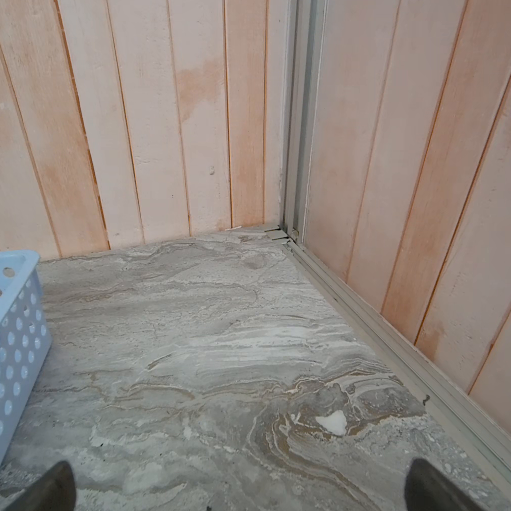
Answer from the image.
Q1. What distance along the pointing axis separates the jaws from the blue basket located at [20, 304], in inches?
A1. 5.8 in

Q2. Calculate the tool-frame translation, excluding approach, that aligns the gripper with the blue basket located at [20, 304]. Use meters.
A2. 0.161 m left / 0.030 m down

